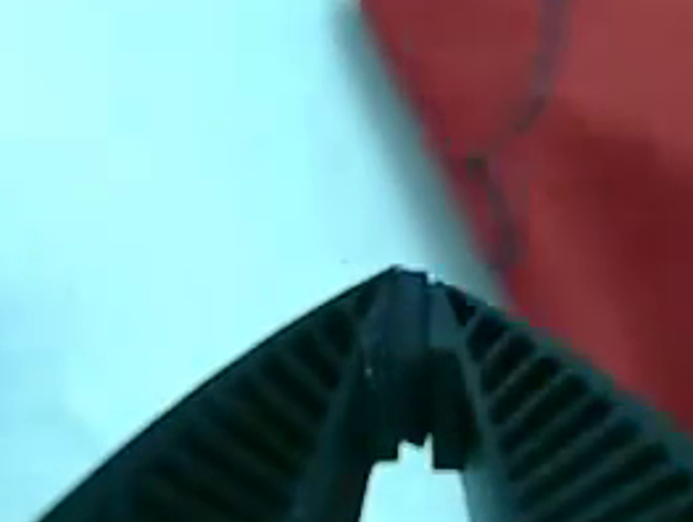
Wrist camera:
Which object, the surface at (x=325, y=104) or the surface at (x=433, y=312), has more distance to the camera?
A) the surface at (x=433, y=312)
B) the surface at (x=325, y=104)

B

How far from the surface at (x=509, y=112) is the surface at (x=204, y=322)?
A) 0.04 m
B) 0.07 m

B

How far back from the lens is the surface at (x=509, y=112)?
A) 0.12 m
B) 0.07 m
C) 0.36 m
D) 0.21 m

D

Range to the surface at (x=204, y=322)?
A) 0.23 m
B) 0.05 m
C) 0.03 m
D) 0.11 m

A

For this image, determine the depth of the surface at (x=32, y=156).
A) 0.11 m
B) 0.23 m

B

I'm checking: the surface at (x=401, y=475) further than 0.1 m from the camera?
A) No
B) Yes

B

